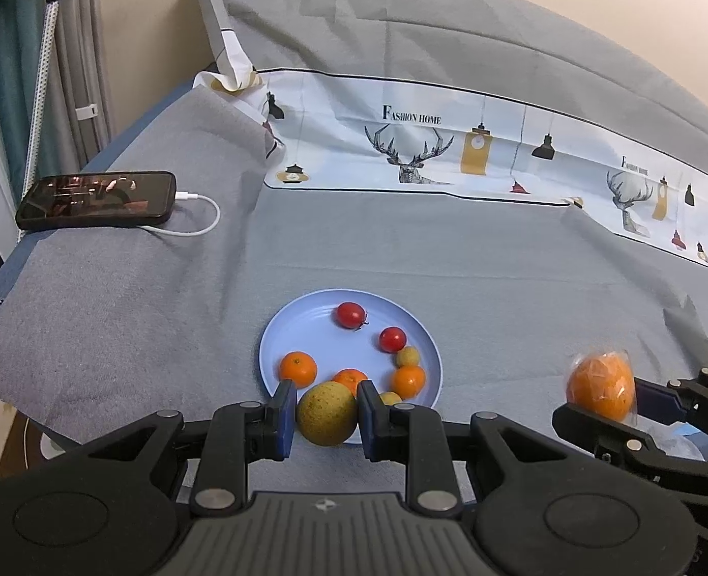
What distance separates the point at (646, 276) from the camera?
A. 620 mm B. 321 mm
A.

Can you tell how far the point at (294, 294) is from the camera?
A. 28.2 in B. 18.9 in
B.

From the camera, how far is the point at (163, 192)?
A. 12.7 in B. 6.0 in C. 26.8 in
A.

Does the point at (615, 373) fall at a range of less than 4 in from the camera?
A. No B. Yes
A.

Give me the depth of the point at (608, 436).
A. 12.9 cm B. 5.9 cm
A.

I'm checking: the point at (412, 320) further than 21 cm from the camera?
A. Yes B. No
A.

